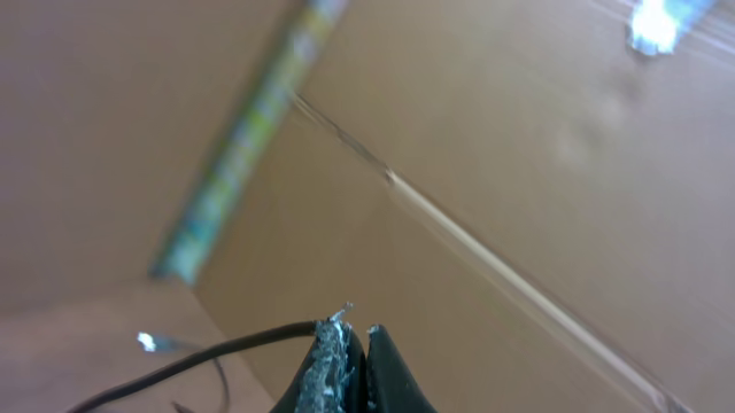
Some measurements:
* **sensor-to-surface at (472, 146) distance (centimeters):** 44.2
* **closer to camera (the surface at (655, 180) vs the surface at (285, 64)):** surface at (655, 180)
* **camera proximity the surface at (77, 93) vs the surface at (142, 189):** surface at (77, 93)
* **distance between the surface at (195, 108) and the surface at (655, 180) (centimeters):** 54.8
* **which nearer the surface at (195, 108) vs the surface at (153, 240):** surface at (195, 108)
